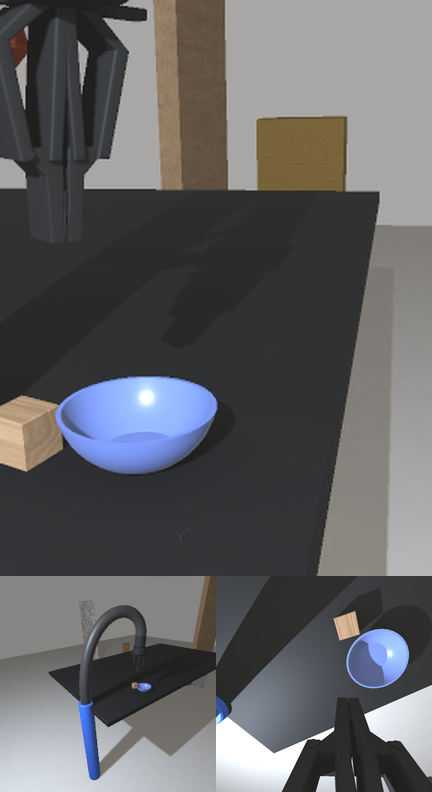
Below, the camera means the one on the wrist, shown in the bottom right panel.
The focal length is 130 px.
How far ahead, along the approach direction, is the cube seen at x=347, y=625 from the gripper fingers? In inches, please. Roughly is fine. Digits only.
5
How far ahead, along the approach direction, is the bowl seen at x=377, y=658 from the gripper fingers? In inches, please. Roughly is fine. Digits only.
6
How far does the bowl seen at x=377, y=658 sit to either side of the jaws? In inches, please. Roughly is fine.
right by 3
